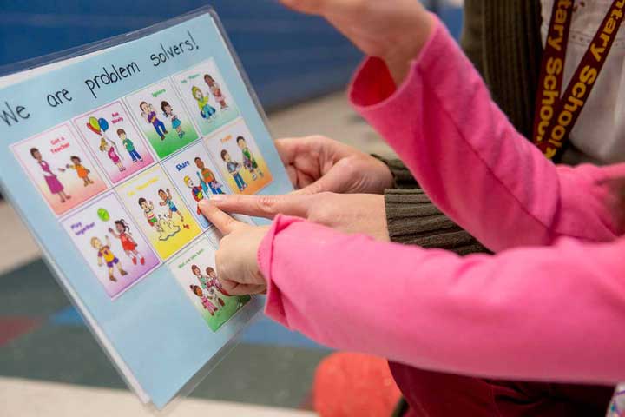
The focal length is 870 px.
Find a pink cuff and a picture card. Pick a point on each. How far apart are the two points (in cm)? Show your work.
Pink cuff: pixel (266, 268), depth ≈ 59.6 cm
Picture card: pixel (111, 244), depth ≈ 63.5 cm
Offset in the image plane ≈ 11.6 cm
Depth offset = 63.5 - 59.6 = 3.9 cm
Distance = √(offset in the image plane² + depth offset²) = √(11.6² + 3.9²) = 12.2 cm
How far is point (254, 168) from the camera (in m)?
0.769
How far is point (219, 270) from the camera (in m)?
0.677
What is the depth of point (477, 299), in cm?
52.3
